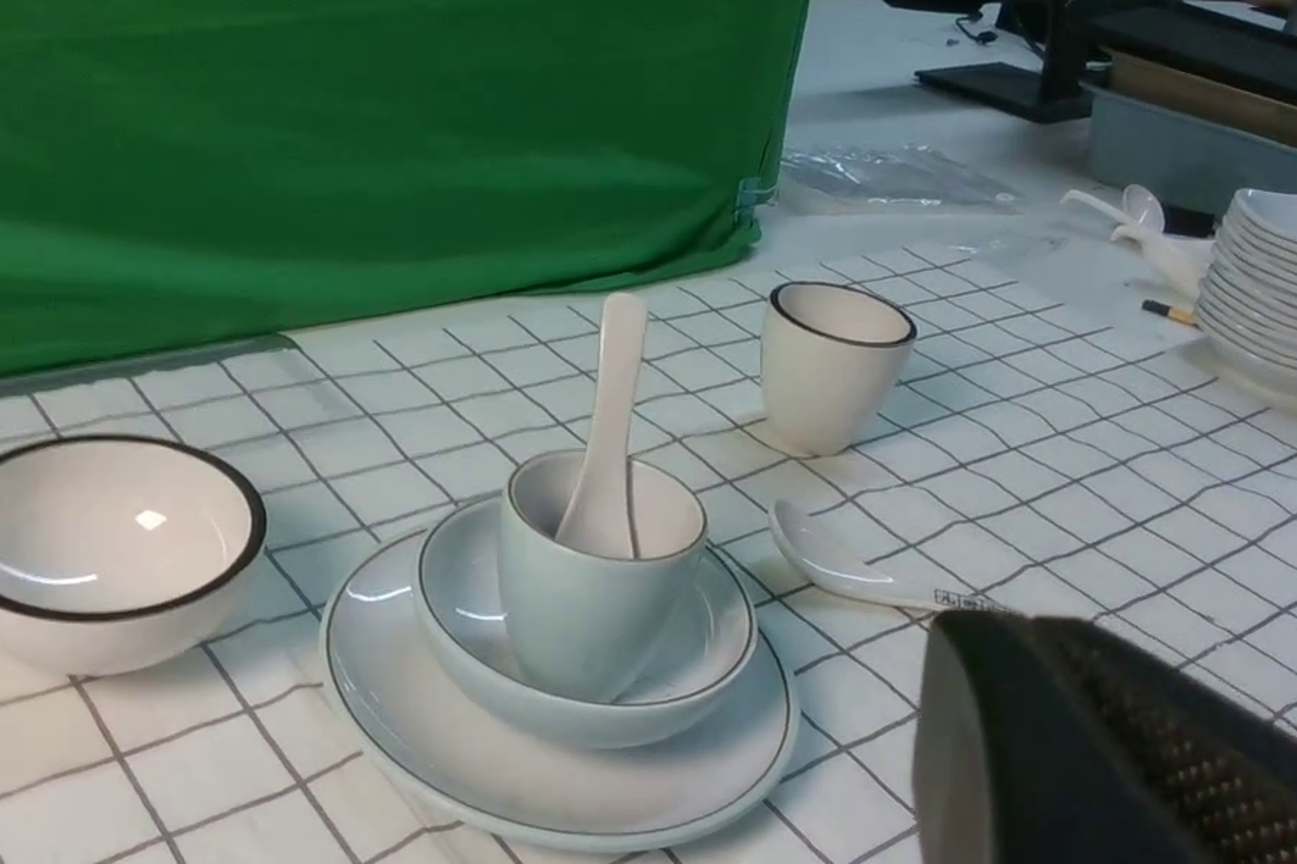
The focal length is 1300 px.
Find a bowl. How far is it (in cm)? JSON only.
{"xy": [98, 530], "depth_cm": 49.8}
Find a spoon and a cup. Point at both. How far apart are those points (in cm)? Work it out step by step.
Spoon: at (814, 549), depth ~ 59.4 cm
Cup: at (590, 602), depth ~ 43.7 cm
Gap in the image plane ~ 10.9 cm
Depth gap = 59.4 - 43.7 = 15.7 cm
Distance = sqrt(gap in the image plane**2 + depth gap**2) = sqrt(10.9**2 + 15.7**2) = 19.1 cm
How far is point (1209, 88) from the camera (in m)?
1.195
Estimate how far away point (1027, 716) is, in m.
0.096
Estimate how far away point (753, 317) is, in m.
0.854
